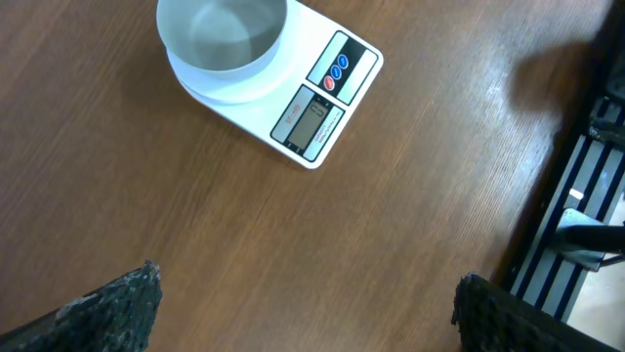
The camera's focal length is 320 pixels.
- the spot at column 313, row 251 depth: 0.340 metres
- the spot at column 259, row 241 range from camera: 0.343 metres
- camera range to the spot at column 505, row 181: 0.346 metres
- sensor-to-spot at column 328, row 213 distance: 0.345 metres
- the spot at column 451, row 66 depth: 0.365 metres
